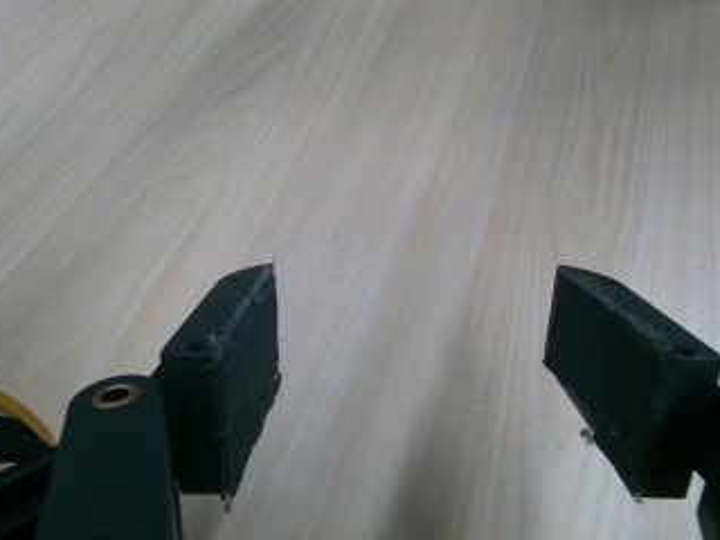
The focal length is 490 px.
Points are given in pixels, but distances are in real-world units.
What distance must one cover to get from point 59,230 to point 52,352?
6.3cm

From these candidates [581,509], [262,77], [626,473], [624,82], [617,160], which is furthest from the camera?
[262,77]

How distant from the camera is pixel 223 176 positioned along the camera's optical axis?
0.745 feet

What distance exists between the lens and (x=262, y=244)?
0.202 meters

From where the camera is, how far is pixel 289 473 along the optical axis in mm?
149

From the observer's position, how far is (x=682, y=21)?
0.259 m

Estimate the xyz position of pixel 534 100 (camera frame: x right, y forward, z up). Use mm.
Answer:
(85, 235, 83)

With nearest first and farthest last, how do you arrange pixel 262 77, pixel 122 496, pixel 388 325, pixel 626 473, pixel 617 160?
pixel 122 496
pixel 626 473
pixel 388 325
pixel 617 160
pixel 262 77

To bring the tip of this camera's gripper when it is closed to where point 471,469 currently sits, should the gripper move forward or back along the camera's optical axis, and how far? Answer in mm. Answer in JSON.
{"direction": "forward", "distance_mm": 31}

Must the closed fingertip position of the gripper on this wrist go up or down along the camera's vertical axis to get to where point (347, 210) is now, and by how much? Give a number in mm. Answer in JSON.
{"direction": "up", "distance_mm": 33}

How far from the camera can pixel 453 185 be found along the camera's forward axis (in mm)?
209

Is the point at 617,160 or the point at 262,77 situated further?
the point at 262,77

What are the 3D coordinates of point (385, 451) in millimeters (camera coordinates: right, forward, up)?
(8, 150, -56)

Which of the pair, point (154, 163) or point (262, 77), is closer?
point (154, 163)

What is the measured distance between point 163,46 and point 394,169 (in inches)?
7.19

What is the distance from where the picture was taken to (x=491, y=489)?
14.0 cm

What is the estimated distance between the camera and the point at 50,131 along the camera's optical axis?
0.261 meters

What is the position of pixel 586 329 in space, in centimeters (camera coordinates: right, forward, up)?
(4.2, 8.9, -1.1)

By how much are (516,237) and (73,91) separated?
0.259 meters

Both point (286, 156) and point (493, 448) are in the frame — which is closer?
point (493, 448)

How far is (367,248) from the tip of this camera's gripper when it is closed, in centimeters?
8.3

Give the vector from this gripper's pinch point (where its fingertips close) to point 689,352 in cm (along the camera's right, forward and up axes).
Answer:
(3.5, -4.4, -0.4)

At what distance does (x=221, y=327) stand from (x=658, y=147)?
0.211 m

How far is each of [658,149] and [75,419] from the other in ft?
0.762

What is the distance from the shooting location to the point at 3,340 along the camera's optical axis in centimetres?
18.9

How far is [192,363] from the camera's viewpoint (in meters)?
0.070

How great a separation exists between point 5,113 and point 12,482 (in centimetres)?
28.5
